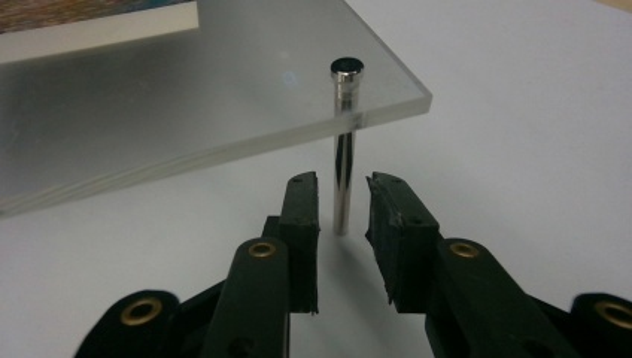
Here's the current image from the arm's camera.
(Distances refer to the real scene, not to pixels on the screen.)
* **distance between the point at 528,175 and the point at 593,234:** 32 mm
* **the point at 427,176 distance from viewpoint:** 140 mm
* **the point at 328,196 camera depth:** 124 mm
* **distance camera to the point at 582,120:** 154 mm
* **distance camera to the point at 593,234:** 126 mm
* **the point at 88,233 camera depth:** 129 mm
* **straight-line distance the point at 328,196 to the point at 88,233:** 98 mm
